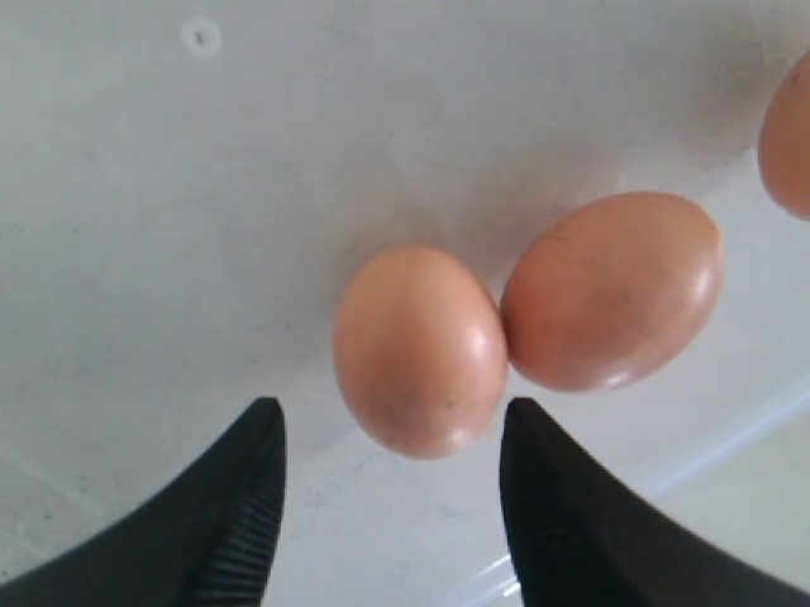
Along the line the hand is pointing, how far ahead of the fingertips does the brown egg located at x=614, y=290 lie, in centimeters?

2.9 cm.

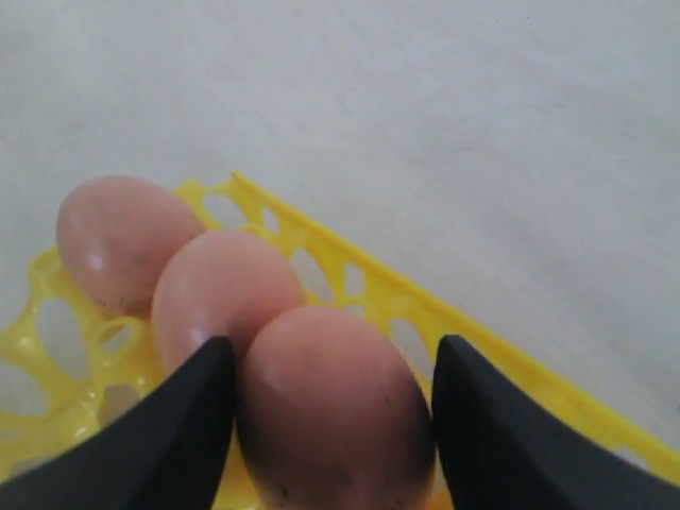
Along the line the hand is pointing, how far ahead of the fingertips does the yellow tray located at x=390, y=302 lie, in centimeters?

7.7 cm.

